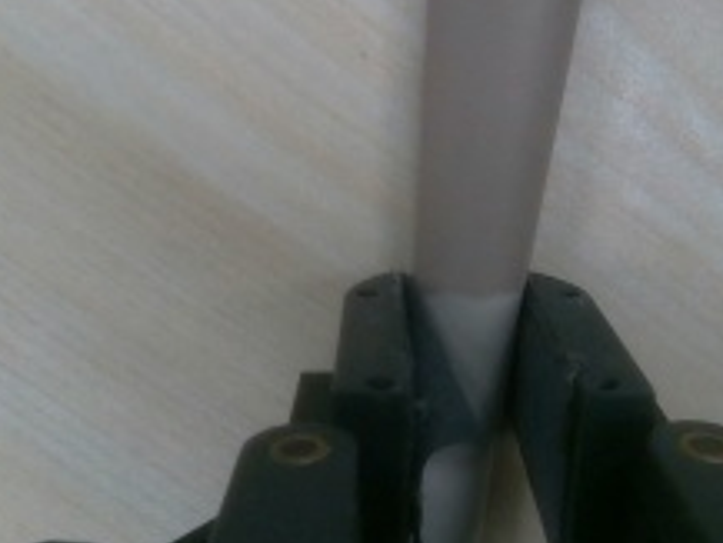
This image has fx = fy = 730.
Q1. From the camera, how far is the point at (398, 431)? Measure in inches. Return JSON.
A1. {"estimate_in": 2.9}

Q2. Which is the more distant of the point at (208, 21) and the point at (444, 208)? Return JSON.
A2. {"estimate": "point at (208, 21)"}

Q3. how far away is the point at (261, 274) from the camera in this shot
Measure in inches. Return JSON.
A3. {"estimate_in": 4.6}

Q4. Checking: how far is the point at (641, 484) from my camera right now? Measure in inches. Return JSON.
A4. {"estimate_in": 2.7}

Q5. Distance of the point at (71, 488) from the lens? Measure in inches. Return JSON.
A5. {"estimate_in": 4.9}

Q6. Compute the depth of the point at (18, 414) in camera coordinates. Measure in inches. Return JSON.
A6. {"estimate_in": 4.8}

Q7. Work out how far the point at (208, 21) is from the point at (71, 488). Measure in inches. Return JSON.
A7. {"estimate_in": 3.1}

